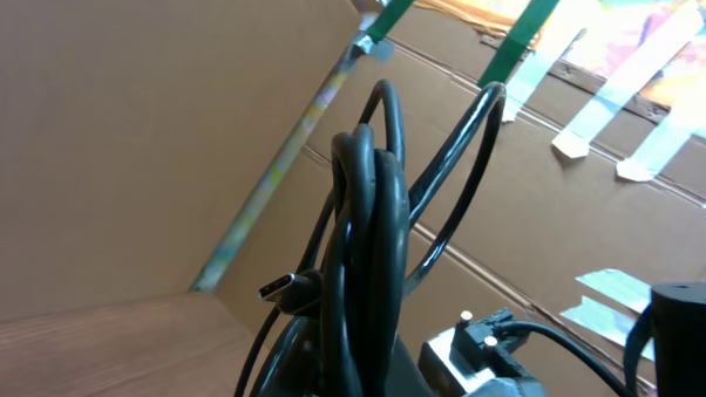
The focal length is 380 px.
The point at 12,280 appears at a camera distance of 55.6 centimetres.
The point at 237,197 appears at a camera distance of 85.2 centimetres.
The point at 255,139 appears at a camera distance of 78.2 centimetres.
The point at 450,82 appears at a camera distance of 80.0 centimetres.
